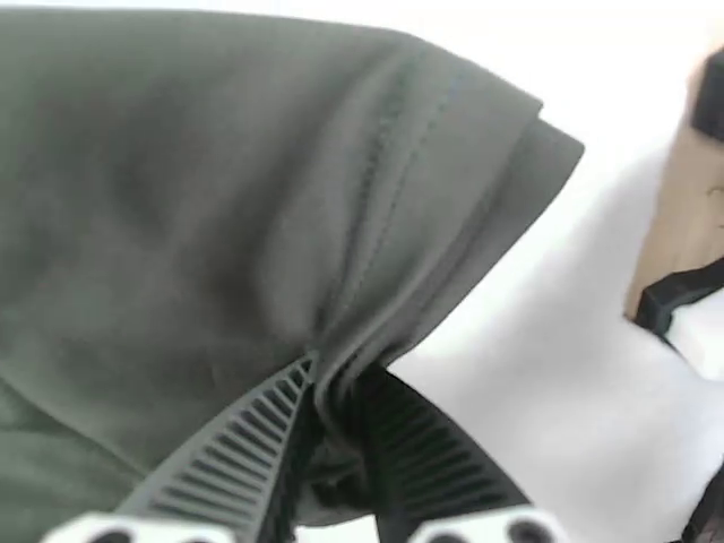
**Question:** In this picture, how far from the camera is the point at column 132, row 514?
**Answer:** Roughly 0.077 m from the viewpoint.

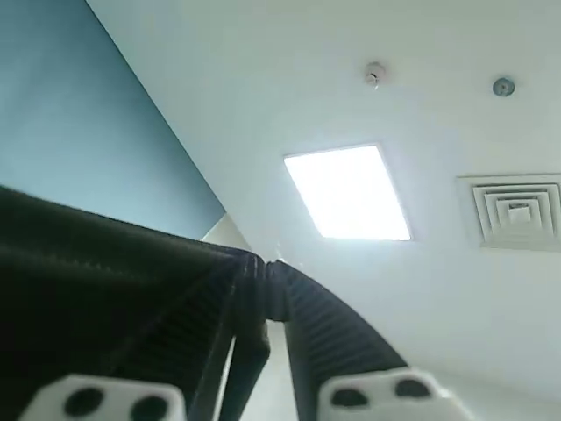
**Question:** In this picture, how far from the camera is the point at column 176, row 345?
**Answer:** Roughly 0.091 m from the viewpoint.

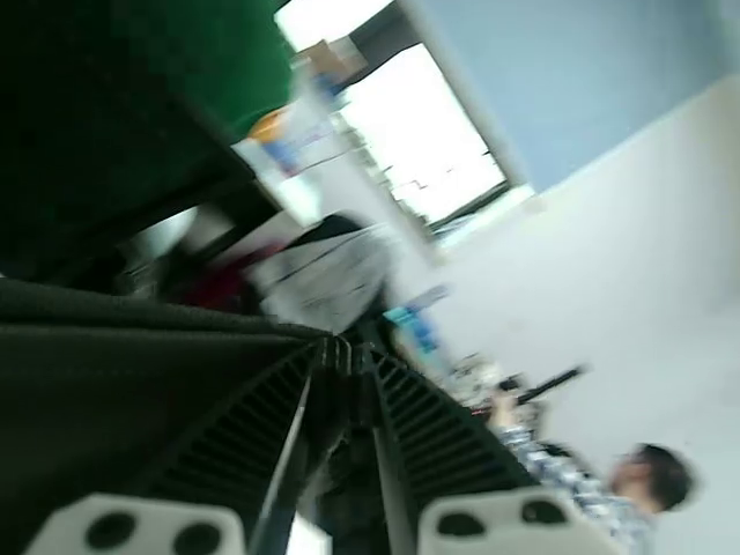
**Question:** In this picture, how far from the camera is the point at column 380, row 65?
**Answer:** Roughly 2.880 m from the viewpoint.

